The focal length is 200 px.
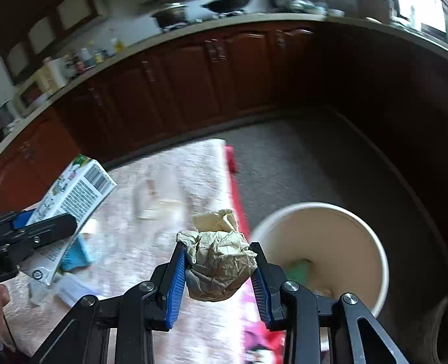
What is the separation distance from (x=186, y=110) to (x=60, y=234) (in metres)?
1.329

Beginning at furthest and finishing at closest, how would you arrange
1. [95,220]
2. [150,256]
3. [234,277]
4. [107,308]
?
[95,220]
[150,256]
[234,277]
[107,308]

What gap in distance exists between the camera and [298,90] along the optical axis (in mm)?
1320

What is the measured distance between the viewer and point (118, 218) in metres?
0.330

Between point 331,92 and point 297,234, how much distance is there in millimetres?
1376

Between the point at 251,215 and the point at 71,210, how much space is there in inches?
33.77

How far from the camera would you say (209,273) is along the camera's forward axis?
97mm

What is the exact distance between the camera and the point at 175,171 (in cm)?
38.3

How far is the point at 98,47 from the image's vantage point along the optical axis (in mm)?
1139

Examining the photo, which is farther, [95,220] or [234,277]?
[95,220]

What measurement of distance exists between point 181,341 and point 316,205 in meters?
0.325

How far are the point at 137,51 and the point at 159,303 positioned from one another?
1.323 meters

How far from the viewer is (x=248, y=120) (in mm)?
1448

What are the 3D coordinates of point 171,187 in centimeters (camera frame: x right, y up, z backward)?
(-9.5, -0.9, -35.3)

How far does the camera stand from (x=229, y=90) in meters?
1.263

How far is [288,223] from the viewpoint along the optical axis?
378 millimetres

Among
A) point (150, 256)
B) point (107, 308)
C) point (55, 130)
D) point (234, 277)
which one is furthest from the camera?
point (55, 130)

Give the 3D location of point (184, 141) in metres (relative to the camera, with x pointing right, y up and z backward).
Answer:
(-0.292, 0.311, -1.476)

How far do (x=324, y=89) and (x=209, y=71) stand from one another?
89.5 cm

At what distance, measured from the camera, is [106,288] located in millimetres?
227

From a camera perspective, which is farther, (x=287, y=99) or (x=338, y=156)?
(x=287, y=99)

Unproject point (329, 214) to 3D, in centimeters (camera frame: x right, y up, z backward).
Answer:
(20.9, -6.0, -35.6)

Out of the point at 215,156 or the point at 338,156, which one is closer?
the point at 215,156
